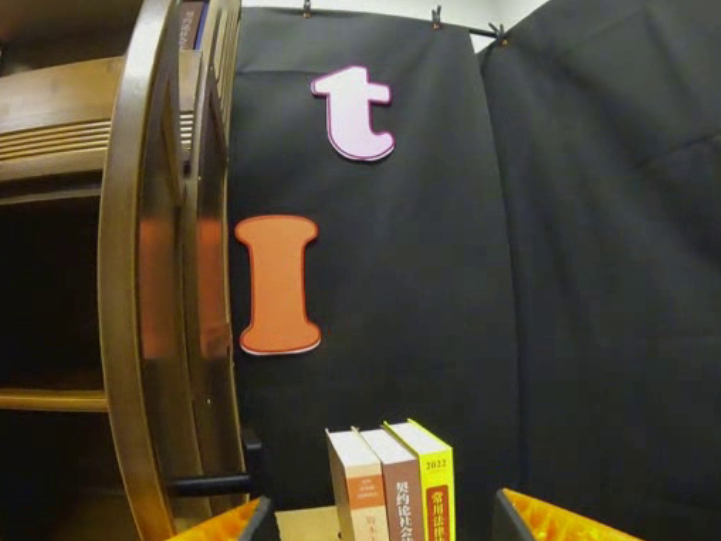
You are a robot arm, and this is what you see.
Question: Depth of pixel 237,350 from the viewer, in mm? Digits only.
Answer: 960

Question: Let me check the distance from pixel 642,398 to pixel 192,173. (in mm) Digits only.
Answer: 874

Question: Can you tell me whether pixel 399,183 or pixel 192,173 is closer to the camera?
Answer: pixel 192,173

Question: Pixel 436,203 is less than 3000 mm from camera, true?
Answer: Yep

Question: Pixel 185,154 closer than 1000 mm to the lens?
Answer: Yep

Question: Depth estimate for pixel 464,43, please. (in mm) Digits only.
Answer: 1261

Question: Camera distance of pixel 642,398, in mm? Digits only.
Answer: 730

